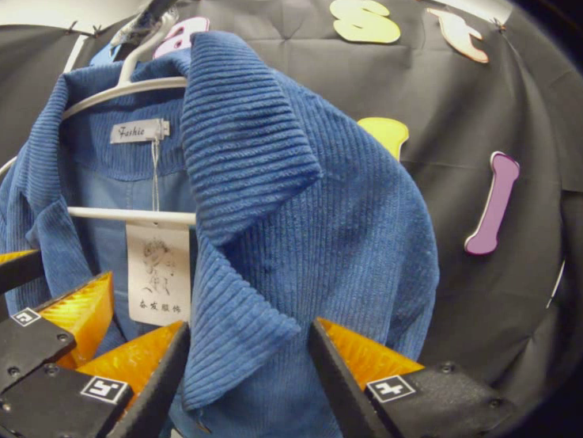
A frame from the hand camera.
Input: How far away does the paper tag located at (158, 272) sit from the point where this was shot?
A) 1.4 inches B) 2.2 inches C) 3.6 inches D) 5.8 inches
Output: D
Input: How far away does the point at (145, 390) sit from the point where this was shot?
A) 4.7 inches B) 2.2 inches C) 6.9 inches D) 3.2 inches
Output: B
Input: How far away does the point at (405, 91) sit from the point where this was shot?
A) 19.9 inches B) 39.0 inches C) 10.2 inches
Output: A
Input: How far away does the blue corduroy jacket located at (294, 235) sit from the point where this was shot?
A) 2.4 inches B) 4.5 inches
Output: B
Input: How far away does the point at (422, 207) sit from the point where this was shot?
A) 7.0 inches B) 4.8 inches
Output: B
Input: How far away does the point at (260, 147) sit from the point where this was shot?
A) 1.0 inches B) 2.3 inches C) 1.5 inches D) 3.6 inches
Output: D
